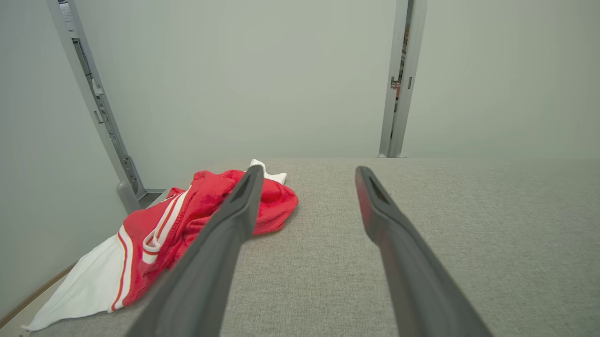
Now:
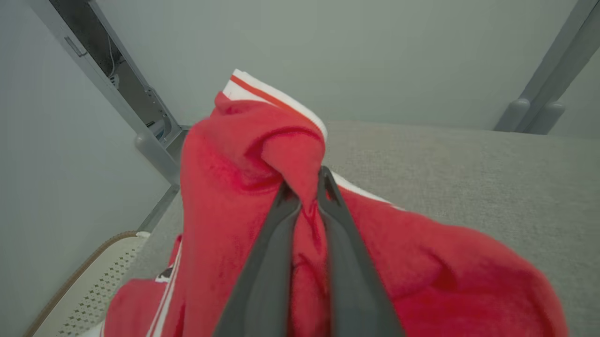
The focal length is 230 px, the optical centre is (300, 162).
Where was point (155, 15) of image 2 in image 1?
[148, 106]
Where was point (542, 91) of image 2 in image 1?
[385, 148]
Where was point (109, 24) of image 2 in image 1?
[109, 110]
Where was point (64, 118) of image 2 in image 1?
[78, 159]
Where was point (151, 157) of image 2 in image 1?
[125, 201]
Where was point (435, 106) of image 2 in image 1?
[331, 161]
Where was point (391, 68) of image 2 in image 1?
[300, 139]
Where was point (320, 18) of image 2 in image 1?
[256, 111]
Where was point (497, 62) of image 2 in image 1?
[355, 133]
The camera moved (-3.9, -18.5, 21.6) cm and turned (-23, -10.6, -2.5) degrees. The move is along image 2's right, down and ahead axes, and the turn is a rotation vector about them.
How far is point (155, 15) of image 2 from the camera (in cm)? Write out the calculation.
Same point in image 1: (148, 106)
Lens distortion: too large to triangulate
Estimated depth: about 51.2 cm
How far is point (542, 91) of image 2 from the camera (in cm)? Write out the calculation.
Same point in image 1: (385, 148)
Lens distortion: too large to triangulate
Estimated depth: about 42.6 cm
